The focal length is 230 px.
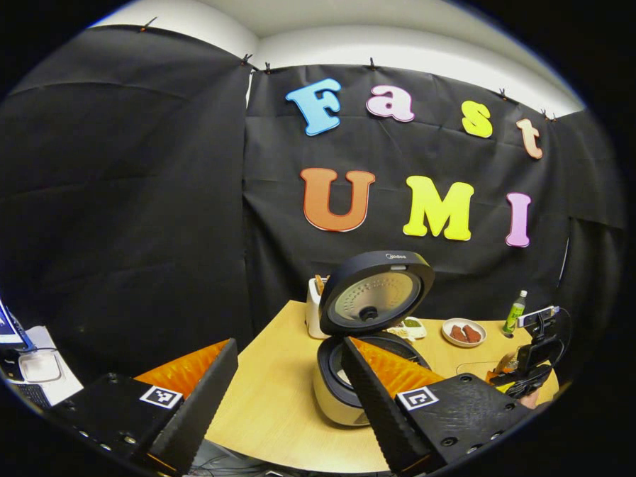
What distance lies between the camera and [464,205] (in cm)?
86.9

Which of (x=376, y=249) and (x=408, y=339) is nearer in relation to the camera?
(x=408, y=339)

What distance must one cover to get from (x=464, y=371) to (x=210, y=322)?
1028 millimetres

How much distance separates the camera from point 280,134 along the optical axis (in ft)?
3.162

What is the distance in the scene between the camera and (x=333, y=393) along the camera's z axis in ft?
1.006

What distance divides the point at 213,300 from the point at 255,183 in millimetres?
629

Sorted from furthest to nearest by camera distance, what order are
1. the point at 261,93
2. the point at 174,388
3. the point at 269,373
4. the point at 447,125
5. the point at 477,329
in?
the point at 261,93, the point at 447,125, the point at 477,329, the point at 269,373, the point at 174,388

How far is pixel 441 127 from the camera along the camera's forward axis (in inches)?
32.65

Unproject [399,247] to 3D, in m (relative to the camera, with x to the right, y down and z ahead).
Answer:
(0.366, 0.044, 0.968)

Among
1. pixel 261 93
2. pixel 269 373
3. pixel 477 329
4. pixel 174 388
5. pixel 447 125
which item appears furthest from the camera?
pixel 261 93

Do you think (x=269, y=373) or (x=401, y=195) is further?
(x=401, y=195)

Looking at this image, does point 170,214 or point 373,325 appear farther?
point 170,214

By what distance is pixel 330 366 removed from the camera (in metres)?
0.372

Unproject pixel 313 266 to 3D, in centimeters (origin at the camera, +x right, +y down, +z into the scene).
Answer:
(-1.9, 14.7, 102.4)

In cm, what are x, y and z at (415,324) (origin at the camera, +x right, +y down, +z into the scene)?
(38.4, 37.1, 76.5)

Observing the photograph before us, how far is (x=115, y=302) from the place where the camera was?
498 mm

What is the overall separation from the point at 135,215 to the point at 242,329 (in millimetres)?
827

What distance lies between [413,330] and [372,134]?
93.6 centimetres

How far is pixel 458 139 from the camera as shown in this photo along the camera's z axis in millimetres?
819

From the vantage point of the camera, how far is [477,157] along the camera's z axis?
80.7cm

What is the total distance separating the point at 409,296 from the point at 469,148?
89.1cm

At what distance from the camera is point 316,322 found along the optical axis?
670mm

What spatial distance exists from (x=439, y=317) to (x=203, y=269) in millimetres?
1124
